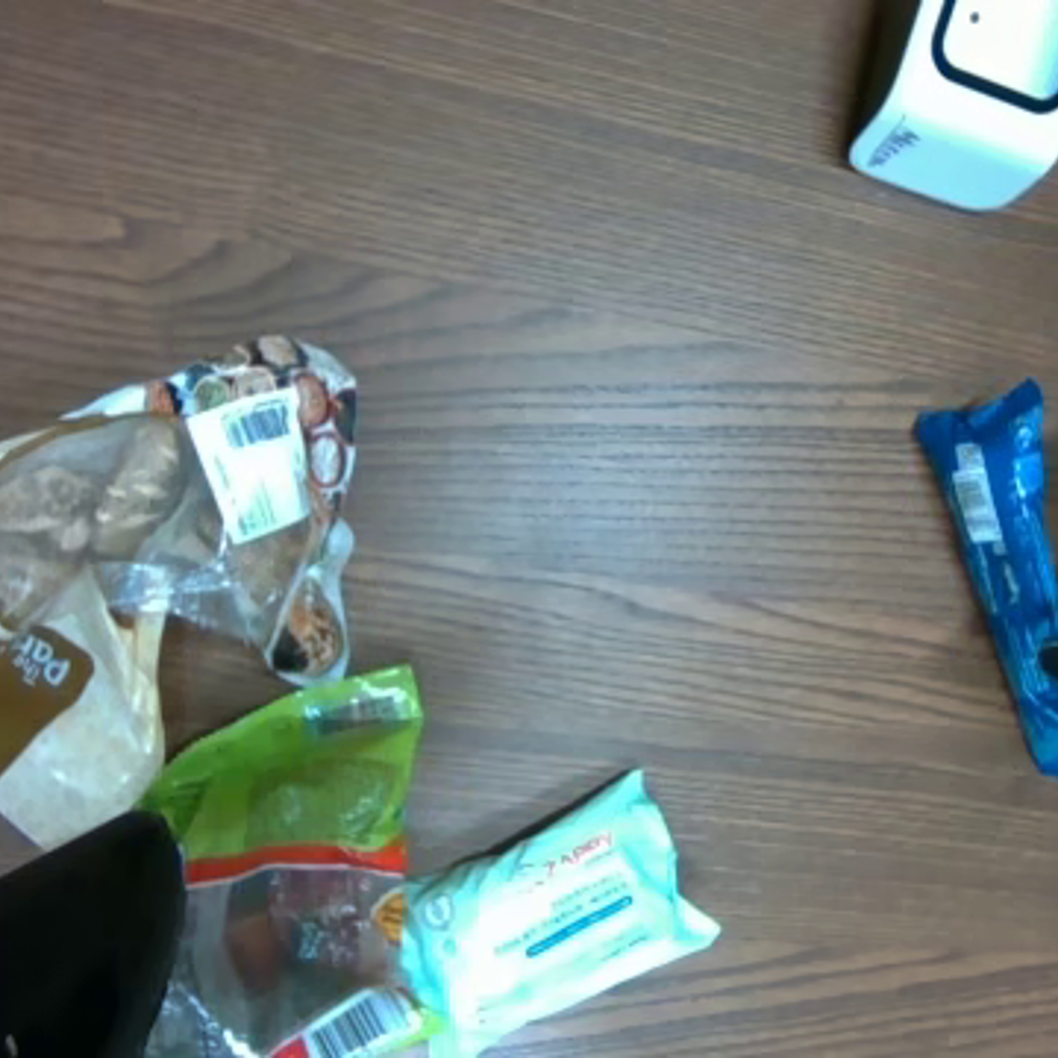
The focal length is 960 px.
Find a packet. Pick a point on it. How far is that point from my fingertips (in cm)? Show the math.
Where the fingertips would meet: at (661, 869), depth: about 9.5 cm
Packet: at (559, 915), depth: about 40.3 cm
Ahead = object depth - fingertip depth = 40.3 - 9.5 = 30.8 cm
Right of the fingertips: about -4.6 cm
Down from the fingertips: about 12.9 cm
Straight-line distance = sqrt(ahead^2 + right^2 + down^2) = sqrt(30.8^2 + (-4.6)^2 + 12.9^2) = 33.7 cm
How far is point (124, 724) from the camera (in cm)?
35.4
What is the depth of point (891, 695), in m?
0.475
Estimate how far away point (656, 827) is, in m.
0.428
